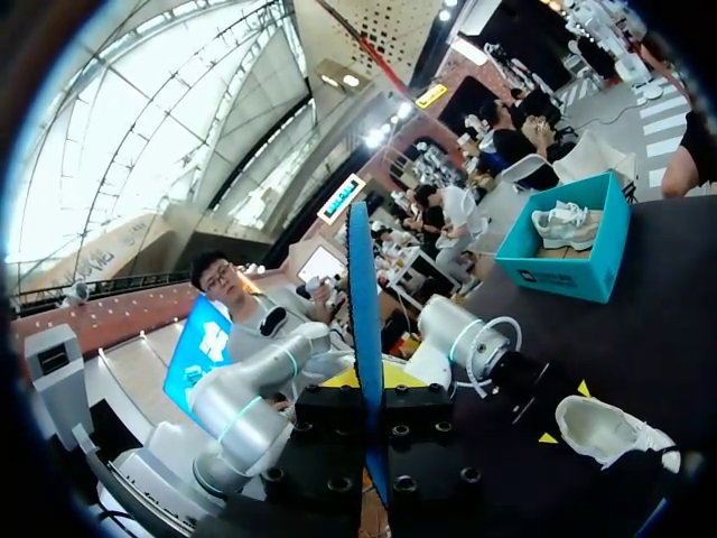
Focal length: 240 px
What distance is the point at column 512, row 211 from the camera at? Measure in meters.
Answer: 2.687 metres.
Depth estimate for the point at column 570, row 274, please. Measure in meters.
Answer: 0.383 metres.
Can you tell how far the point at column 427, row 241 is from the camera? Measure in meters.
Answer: 3.062 metres.
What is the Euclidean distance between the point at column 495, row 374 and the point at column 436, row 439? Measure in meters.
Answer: 0.357 metres.
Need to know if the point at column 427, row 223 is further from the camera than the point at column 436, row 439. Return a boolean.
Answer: True
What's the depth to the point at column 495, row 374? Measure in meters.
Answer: 0.343 metres.
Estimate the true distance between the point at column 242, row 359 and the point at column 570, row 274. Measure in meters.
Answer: 1.089 metres.
